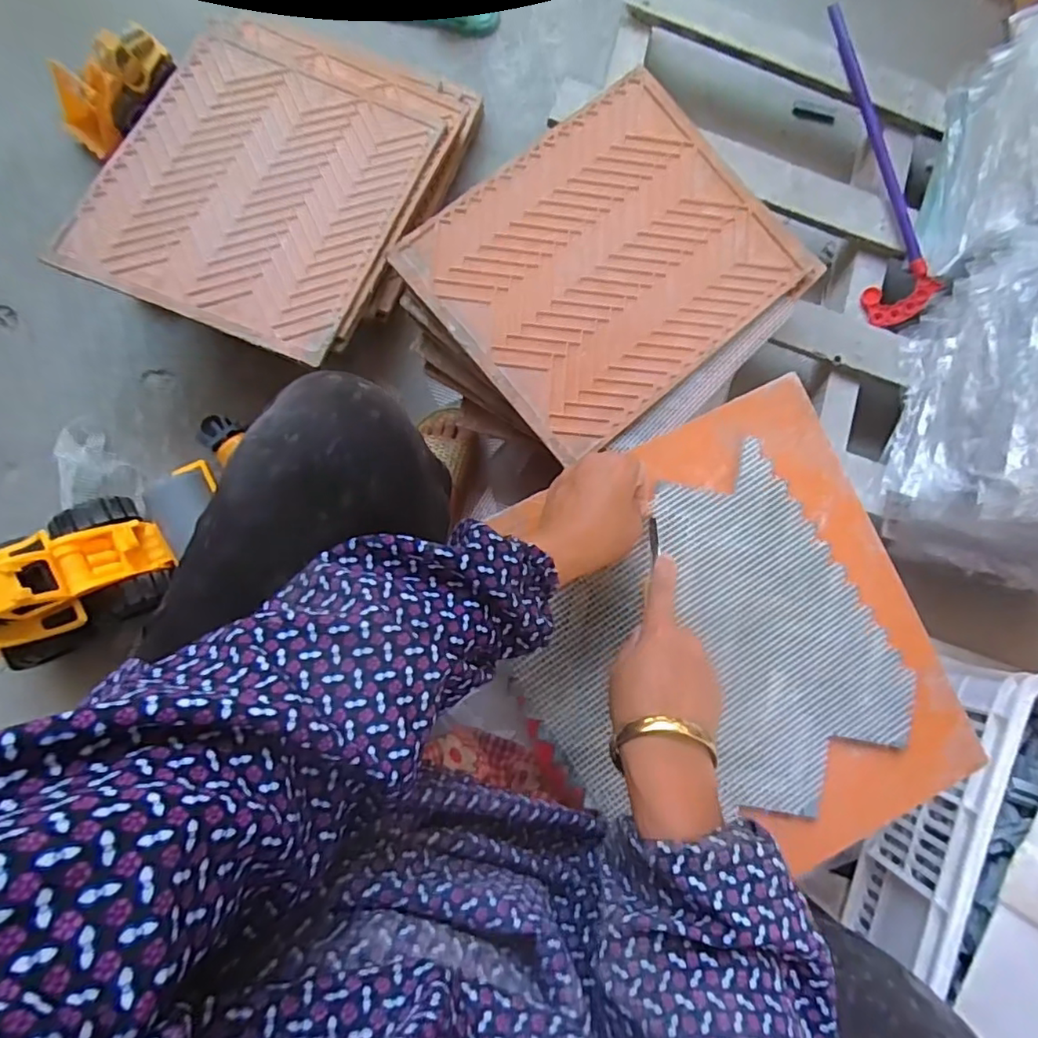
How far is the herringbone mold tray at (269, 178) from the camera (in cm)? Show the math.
Edge pixels: (106, 162), (378, 277)
Physical size ≈ 29.7 cm
Apparent size = sqrt((378 - 106)^2 + (277 - 162)^2) = 295 px
Focal length ≈ 590 px
Distance = focal length * physical size / apparent size = 590 * 29.7 / 295 = 59.4 cm
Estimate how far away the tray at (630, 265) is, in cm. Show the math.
Edge pixels: (461, 392), (722, 159)
Physical size ≈ 35.4 cm
Apparent size = sqrt((722 - 461)^2 + (392 - 159)^2) = 350 px
Distance = focal length * physical size / apparent size = 590 * 35.4 / 350 = 59.7 cm
